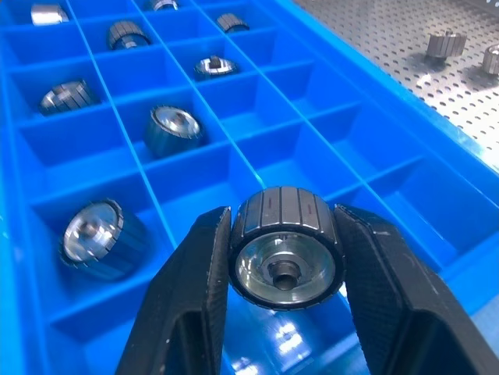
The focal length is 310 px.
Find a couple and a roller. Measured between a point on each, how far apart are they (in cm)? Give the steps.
Couple: pixel (442, 43), depth: about 33.7 cm
Roller: pixel (286, 260), depth: about 8.5 cm
Gap across the image: about 27.3 cm
Depth gap = 33.7 - 8.5 = 25.2 cm
Straight-line distance = sqrt(gap across the image^2 + depth gap^2) = sqrt(27.3^2 + 25.2^2) = 37.2 cm
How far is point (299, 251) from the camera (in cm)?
8.5
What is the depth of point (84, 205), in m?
0.15
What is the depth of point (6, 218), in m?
0.11
